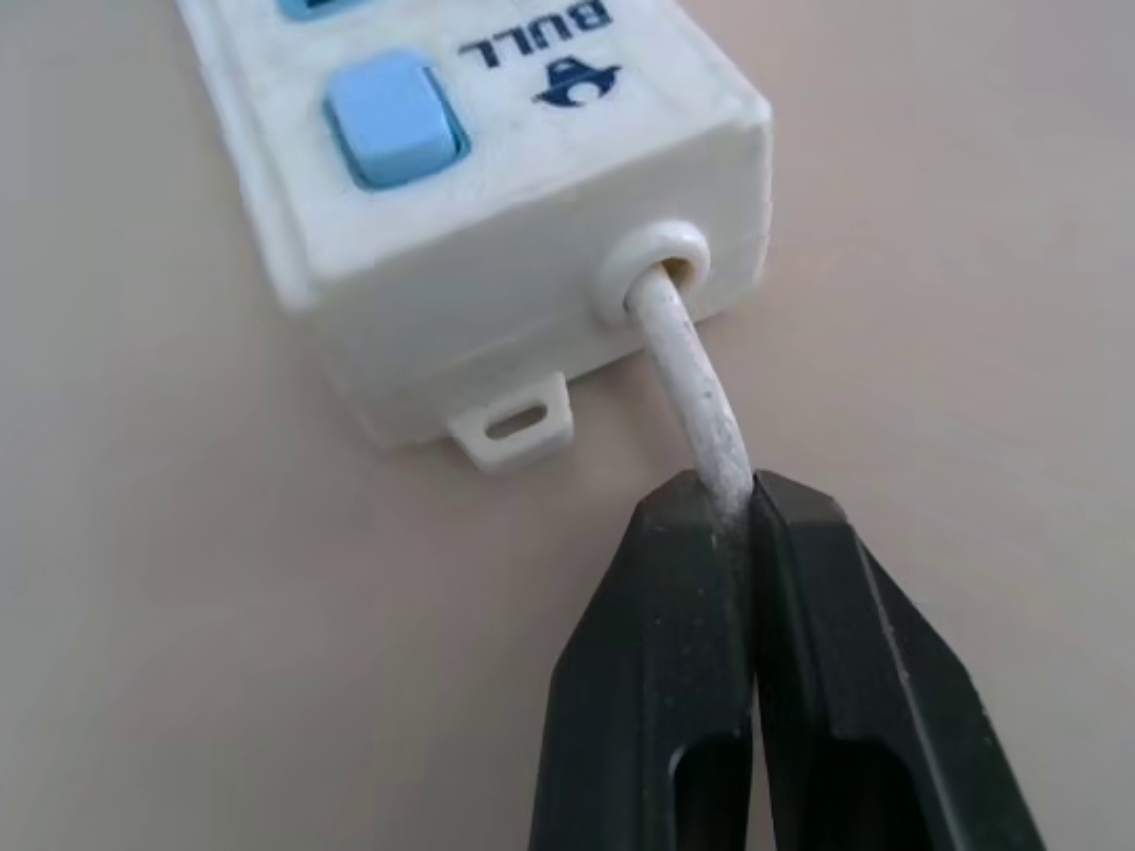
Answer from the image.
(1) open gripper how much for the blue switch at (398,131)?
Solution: ~1.4 cm
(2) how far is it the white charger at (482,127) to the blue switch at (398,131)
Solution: ~1.0 cm
